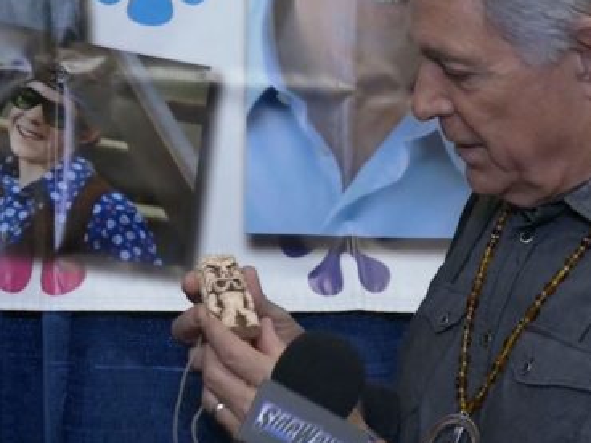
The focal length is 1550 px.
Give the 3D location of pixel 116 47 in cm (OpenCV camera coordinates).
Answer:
(-22, -22, 192)

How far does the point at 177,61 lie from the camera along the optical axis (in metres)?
1.96

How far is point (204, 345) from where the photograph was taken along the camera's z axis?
1486 millimetres

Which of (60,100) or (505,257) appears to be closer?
(505,257)

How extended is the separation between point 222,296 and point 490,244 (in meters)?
0.27

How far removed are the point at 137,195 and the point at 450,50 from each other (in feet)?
2.15

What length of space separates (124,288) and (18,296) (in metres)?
0.14

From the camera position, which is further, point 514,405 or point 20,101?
point 20,101

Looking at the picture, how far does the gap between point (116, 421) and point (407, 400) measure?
1.77ft

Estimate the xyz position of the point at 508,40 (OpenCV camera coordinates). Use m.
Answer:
(0.18, -0.16, 1.36)

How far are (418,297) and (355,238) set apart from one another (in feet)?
0.39

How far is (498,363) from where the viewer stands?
1420 mm

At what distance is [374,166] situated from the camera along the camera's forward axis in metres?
2.07

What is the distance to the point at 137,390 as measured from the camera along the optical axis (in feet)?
6.48

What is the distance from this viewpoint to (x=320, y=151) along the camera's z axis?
2.04m

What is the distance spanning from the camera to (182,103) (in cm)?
196

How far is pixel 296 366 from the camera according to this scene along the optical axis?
4.04 feet

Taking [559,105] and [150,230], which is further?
[150,230]

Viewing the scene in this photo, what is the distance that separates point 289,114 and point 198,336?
1.83ft

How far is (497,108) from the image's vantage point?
4.58 feet

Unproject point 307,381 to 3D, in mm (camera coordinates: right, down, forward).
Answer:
(9, 125, 1227)
